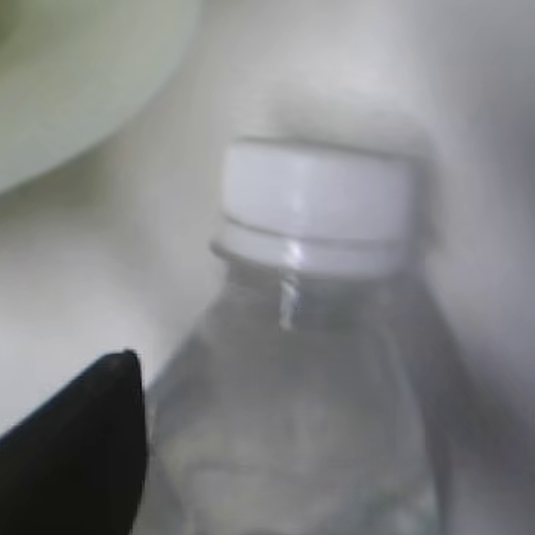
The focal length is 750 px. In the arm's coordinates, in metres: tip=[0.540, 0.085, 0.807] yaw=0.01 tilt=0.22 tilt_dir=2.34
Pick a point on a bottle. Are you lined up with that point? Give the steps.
Bottle: pixel (291, 486)
Going straight down, the gripper lands at: (362, 366)
Error right in the image ≈ -0.011 m
Error up in the image ≈ -0.020 m
Image right, in the arm's axes = (cos(yaw), sin(yaw)) = (cos(0.01), sin(0.01)) = (1.000, 0.010)
Image up, in the arm's axes = (-sin(yaw), cos(yaw)) = (-0.010, 1.000)
Move = error right * image right + error up * image up = -0.011 * (1.000, 0.010) + (-0.020) * (-0.010, 1.000) = (-0.011, -0.020) m
Target = tip + move = (0.540, 0.085) + (-0.011, -0.020) = (0.529, 0.065) m
Distance to move = sqrt((-0.011)^2 + (-0.020)^2) = 0.023 m
Lined up (within 0.02 m)? 0.023 >= 0.02, so no
